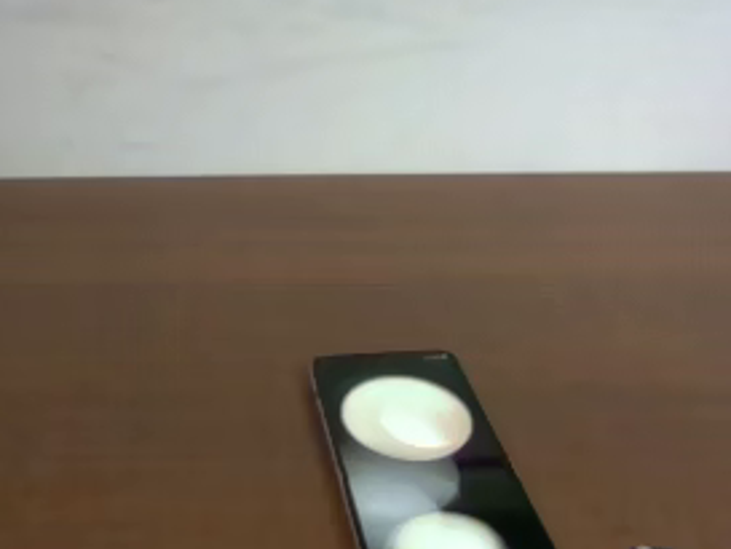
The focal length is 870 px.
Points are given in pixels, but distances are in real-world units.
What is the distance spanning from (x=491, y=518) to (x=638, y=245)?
0.283 metres

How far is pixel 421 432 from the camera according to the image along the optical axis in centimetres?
38.2

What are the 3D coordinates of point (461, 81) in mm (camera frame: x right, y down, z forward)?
(64, -134, 624)

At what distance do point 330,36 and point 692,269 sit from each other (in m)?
0.270

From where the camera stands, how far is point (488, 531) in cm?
33.6

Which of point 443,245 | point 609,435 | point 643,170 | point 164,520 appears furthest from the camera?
point 643,170

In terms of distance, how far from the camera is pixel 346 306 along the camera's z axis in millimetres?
483

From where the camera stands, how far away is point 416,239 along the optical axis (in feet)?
1.832

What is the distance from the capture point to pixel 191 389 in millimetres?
405

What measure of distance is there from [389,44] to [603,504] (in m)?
0.354

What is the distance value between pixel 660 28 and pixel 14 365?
0.478 metres

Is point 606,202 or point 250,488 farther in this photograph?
point 606,202

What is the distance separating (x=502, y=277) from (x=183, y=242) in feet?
0.633

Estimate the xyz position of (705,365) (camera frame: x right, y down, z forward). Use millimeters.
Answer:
(165, 45, 460)

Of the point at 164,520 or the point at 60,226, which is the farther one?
the point at 60,226

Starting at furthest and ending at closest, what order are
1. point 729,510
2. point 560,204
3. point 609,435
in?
point 560,204 > point 609,435 > point 729,510

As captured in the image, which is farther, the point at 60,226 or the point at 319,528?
the point at 60,226

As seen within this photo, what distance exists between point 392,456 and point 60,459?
0.461 ft

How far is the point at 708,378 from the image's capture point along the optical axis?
449mm

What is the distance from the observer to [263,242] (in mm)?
544

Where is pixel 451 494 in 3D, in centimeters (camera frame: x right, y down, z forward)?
(3.2, 8.6, 35.2)

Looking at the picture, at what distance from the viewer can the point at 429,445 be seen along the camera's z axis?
0.376 m

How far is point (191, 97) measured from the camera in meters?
0.598
